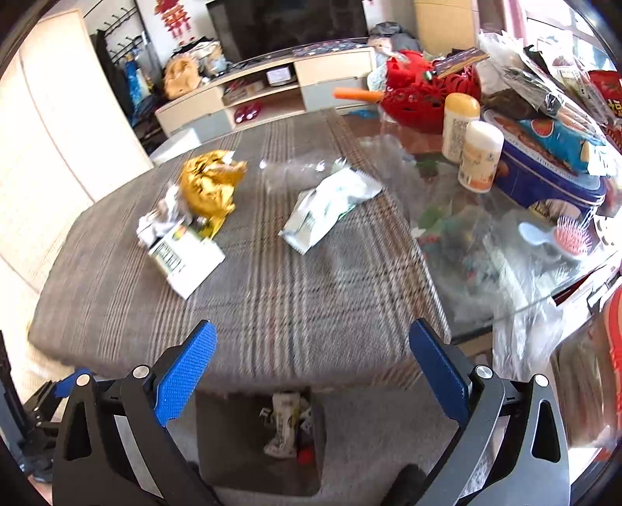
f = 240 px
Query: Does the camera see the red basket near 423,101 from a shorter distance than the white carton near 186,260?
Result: No
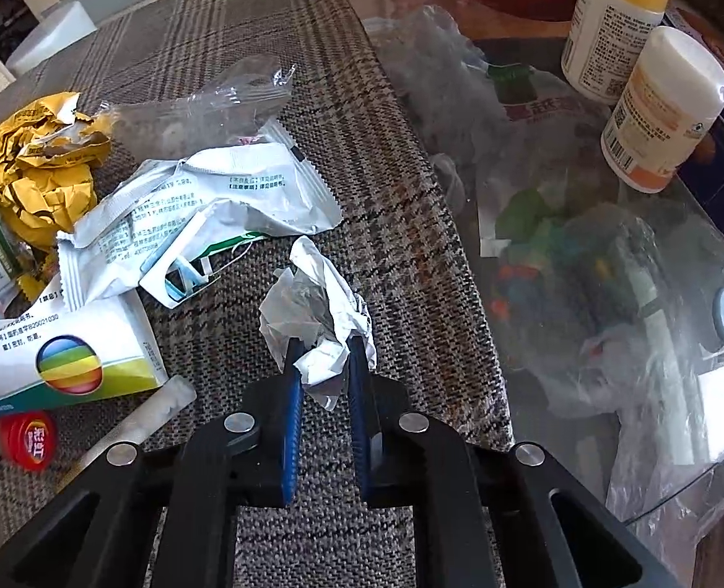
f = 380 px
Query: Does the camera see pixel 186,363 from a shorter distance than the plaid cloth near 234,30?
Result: Yes
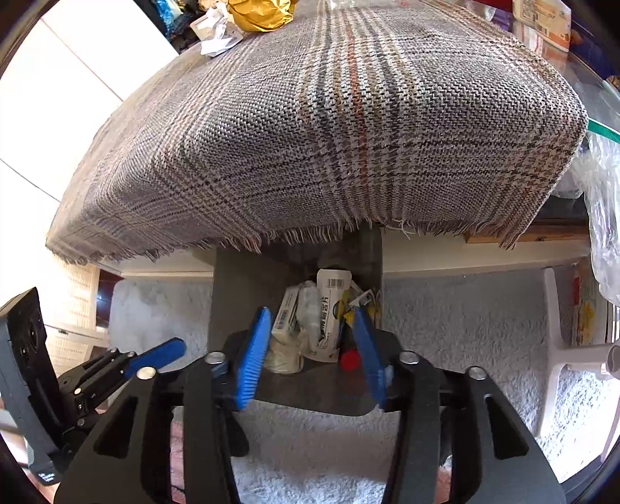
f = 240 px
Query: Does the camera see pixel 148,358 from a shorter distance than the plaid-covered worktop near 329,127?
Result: No
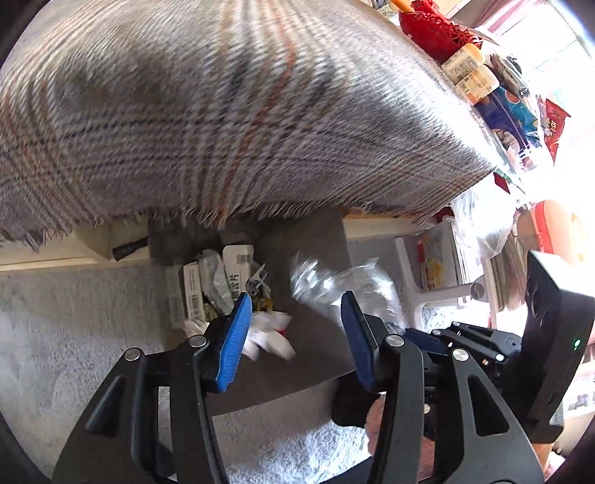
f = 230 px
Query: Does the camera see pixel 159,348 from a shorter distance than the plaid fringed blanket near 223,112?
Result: No
